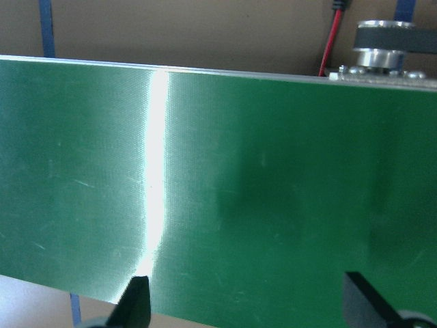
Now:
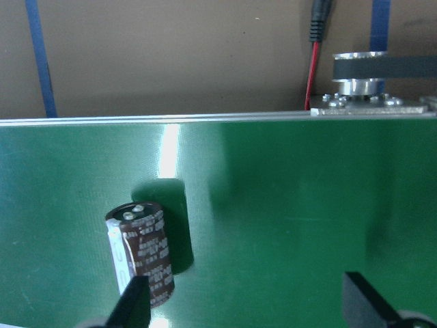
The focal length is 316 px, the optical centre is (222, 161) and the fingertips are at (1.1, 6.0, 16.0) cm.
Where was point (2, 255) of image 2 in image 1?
out of view
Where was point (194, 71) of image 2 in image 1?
[207, 28]
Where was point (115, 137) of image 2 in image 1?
[117, 83]
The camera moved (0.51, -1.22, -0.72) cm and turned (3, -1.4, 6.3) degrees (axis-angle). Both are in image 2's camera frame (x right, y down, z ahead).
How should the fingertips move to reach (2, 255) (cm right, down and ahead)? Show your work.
Same point in image 1: out of view, so can't triangulate
Depth ≈ 21.7 cm
Right of the camera ≈ -15.3 cm
Down from the camera ≈ 6.5 cm
From the fingertips = (right, down, depth) - fingertips = (-15.3, 6.5, 21.7) - (1.1, 6.0, 16.0) = (-16.4, 0.5, 5.7) cm
Between the fingers? no
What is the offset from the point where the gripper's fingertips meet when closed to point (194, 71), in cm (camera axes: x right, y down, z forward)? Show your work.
Same point in image 1: (207, 28)
Lens distortion: small
Corrected for the turn = (207, 28) rotated by (-3, 1.4, -6.3) degrees = (202, 49)
Parallax in y = 49 - 71 = -22 px
Pixels from centre = 49 - 161 = -112 px
Depth = (focal length · move down - pixels from centre · move ahead) / parallax = (316 · (-1.22) - (-112) · (-0.72)) / (-22) = (-385.52 - 80.64) / (-22) = -466.16 / (-22) = 21.2 cm
Right of the camera = (x - centre x) · depth / focal length = (194 - 222) · 21.2 / 316 = -1.9 cm
Down from the camera = (y - centre y) · depth / focal length = (71 - 161) · 21.2 / 316 = -6.0 cm
From the fingertips = (right, down, depth) - fingertips = (-1.9, -6.0, 21.2) - (1.1, 6.0, 16.0) = (-3.0, -12.0, 5.2) cm
Between the fingers? no
